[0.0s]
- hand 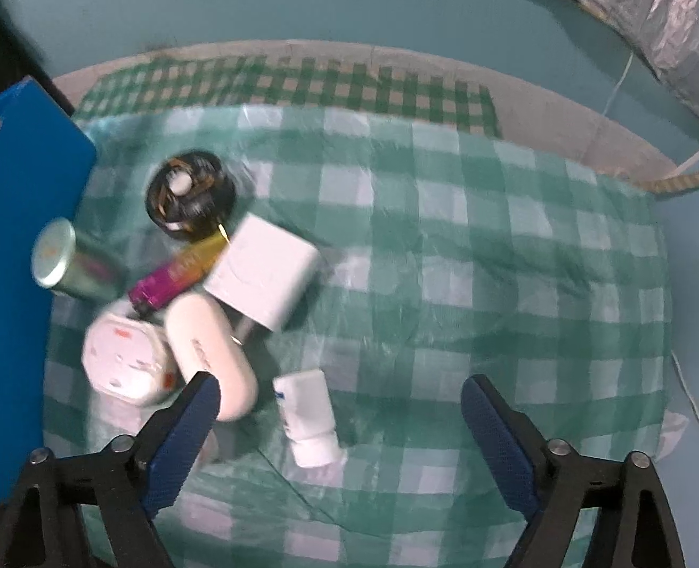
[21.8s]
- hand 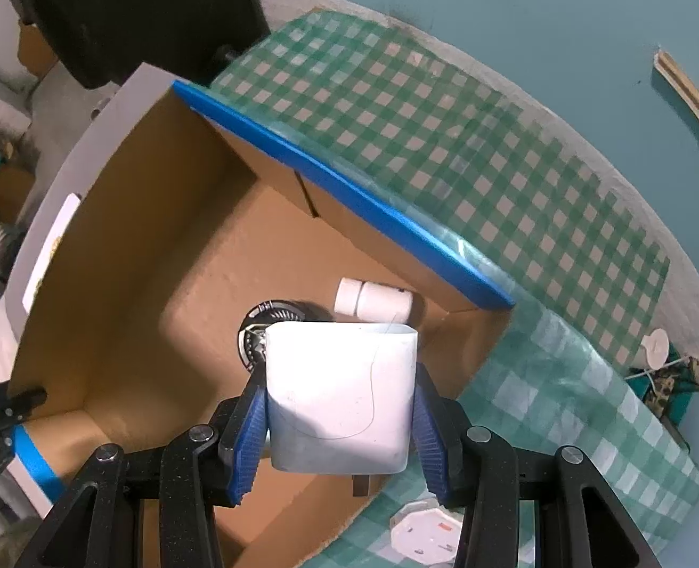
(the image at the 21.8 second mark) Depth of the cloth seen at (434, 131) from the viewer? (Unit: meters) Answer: Approx. 0.601 meters
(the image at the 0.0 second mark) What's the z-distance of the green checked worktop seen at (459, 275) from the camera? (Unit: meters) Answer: Approx. 0.199 meters
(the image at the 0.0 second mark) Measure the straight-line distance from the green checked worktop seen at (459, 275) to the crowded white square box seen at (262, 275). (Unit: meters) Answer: Approx. 0.119 meters
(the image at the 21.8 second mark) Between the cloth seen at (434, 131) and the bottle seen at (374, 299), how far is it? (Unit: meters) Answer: Approx. 0.529 meters
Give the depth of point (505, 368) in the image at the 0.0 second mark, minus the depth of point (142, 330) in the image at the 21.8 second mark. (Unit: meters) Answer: -0.057 meters
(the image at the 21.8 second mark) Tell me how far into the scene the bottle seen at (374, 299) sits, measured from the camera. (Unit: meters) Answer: Approx. 0.210 meters
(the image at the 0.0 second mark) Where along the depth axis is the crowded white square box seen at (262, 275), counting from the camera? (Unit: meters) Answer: Approx. 0.169 meters
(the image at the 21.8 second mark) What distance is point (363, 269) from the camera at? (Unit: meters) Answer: Approx. 0.240 meters
